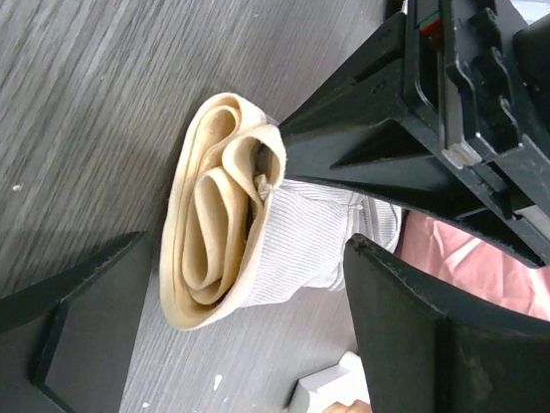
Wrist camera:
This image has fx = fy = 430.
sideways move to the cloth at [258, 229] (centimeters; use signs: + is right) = +0.5
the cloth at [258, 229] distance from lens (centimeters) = 14.6
